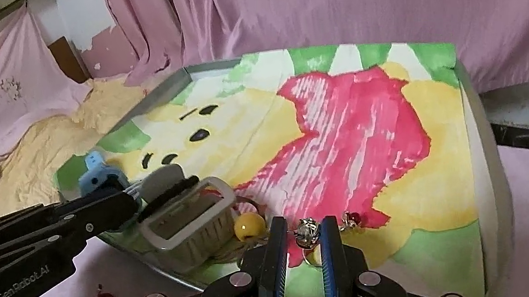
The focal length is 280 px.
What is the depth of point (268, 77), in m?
0.305
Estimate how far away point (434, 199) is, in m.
0.160
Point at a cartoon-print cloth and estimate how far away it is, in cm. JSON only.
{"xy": [318, 131], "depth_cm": 23.5}
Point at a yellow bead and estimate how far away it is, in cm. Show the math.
Location: (250, 225)
Endpoints: (234, 230), (264, 220)
Size in pixels = √((264 − 234)² + (230 − 220)²) = 32 px
True size ≈ 1.8 cm
Depth = focal length × true size / size in pixels = 280 × 1.8 / 32 = 15.8 cm
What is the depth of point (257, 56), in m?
0.311
